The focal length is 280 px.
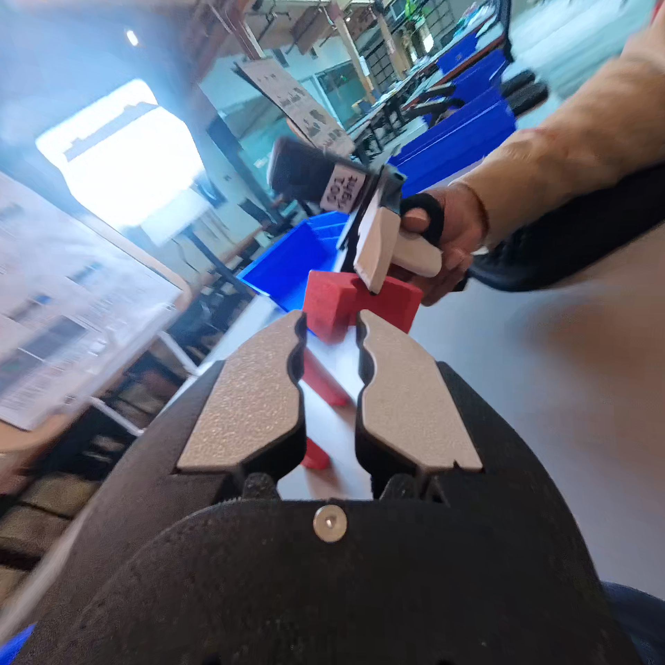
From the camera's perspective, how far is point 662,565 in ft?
0.398

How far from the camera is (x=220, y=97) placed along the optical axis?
498.8 cm

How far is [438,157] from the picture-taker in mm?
614

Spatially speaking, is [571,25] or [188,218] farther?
[571,25]

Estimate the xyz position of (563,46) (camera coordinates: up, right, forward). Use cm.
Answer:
(328.2, 264.7, 319.9)

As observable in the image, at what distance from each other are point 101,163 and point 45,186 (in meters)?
0.092

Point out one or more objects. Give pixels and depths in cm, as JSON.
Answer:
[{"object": "beige sleeve", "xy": [561, 144], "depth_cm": 23.8}, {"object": "white sticker", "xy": [341, 187], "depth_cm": 24.9}]

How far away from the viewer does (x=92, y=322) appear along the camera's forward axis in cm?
42.0

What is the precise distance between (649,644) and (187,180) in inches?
36.72

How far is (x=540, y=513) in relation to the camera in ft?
0.181

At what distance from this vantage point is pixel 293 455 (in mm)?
73

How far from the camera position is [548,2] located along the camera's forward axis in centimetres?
430.6

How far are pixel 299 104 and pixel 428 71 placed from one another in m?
3.403

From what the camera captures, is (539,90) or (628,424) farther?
(539,90)

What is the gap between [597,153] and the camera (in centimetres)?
23.7

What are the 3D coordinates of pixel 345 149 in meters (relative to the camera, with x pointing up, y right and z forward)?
(0.764, 0.056, 1.162)

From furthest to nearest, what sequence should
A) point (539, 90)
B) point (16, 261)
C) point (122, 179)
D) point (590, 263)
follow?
1. point (539, 90)
2. point (122, 179)
3. point (16, 261)
4. point (590, 263)

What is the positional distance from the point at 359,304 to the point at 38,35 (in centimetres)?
507.0
